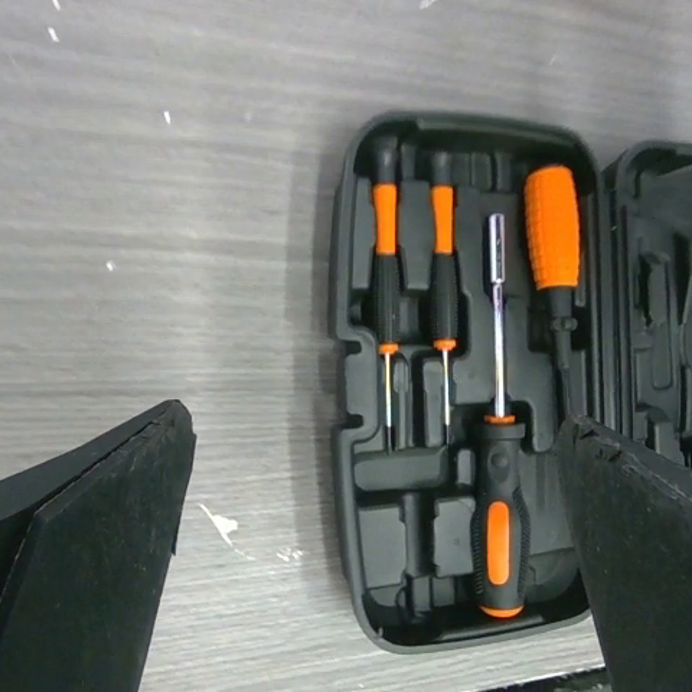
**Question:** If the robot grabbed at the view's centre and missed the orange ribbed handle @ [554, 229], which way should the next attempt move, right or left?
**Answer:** right

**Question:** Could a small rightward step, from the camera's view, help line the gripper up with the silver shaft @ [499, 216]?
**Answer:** yes

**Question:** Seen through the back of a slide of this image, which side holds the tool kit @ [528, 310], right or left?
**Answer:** left

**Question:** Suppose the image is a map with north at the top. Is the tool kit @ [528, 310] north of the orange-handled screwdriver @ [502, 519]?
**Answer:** yes

